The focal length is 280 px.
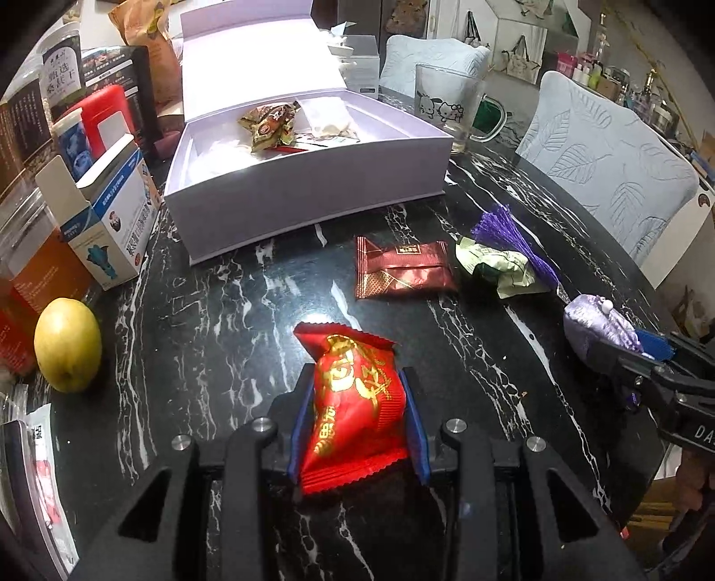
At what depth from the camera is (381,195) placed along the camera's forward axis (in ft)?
0.680

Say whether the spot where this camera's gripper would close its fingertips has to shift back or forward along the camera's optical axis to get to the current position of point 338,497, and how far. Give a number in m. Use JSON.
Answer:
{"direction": "back", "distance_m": 0.034}

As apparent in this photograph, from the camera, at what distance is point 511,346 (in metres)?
0.142

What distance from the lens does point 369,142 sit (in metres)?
0.166

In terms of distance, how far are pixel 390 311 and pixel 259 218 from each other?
4.24 inches

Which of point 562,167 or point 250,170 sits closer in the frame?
point 250,170

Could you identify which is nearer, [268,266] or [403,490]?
[403,490]

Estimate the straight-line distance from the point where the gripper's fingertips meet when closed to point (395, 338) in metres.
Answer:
0.030

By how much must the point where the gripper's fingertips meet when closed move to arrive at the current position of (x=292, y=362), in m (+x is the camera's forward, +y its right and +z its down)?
(0.004, -0.032, -0.004)

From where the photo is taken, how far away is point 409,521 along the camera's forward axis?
8.9cm

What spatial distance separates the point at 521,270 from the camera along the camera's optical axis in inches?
5.65

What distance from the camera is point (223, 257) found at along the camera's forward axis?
178 mm

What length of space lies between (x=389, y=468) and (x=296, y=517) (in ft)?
0.155

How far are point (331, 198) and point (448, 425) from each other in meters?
0.167

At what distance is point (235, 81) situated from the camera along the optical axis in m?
0.252

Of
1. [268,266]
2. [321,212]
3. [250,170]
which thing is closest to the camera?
[250,170]

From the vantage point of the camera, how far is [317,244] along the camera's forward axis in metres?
0.186

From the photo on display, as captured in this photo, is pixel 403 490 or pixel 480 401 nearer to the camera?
pixel 403 490

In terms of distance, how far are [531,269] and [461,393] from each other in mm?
90

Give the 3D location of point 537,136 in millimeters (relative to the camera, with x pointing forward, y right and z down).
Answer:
(462, 435, -399)

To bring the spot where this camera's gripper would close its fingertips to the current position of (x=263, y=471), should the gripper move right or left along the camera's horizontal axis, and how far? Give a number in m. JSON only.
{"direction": "left", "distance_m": 0.025}

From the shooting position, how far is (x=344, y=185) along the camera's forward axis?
0.607 ft

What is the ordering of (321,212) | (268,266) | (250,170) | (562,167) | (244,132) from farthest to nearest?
(562,167) > (244,132) > (321,212) > (268,266) > (250,170)

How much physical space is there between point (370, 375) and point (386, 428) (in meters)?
0.021

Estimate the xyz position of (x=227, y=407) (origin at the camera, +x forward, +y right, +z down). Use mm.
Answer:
(118, -63, 52)

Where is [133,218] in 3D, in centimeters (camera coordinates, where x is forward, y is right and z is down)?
(16.3, -18.4, -6.9)
